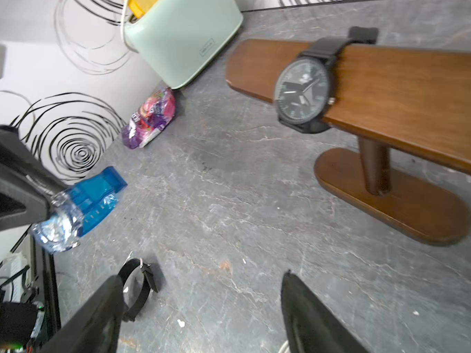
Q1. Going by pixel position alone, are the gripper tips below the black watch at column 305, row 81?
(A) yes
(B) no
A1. (A) yes

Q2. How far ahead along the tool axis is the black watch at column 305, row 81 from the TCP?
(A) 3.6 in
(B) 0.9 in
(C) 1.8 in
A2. (A) 3.6 in

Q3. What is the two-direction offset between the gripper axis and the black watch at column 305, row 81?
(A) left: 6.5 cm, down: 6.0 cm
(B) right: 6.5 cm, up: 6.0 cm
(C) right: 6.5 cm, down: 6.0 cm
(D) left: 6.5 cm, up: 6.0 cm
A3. (B) right: 6.5 cm, up: 6.0 cm

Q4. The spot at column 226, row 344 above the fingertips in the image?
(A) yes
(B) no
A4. (B) no

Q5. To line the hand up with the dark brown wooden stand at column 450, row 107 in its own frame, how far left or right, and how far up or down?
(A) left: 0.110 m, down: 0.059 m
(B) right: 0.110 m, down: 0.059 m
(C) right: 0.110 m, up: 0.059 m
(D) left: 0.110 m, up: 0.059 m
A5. (C) right: 0.110 m, up: 0.059 m

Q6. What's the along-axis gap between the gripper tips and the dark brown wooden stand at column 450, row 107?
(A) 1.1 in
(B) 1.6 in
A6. (B) 1.6 in

